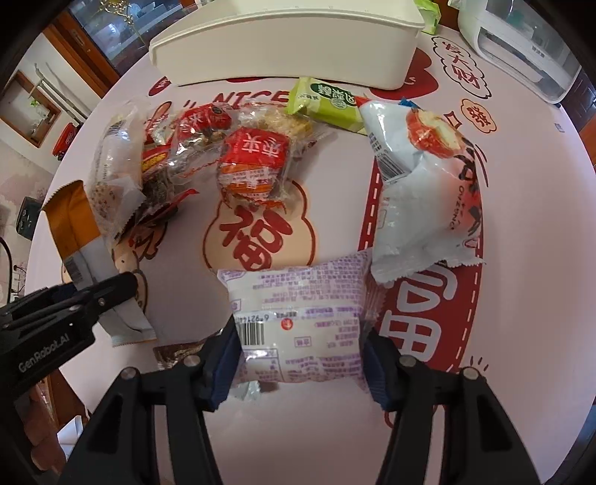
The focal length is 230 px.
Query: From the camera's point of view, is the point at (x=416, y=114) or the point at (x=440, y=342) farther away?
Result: the point at (x=440, y=342)
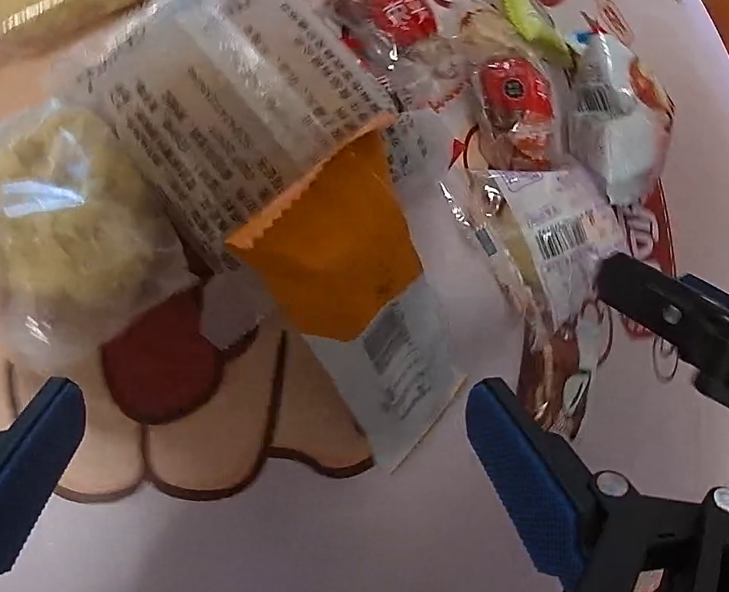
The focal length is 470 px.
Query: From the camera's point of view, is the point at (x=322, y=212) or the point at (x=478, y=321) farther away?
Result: the point at (x=478, y=321)
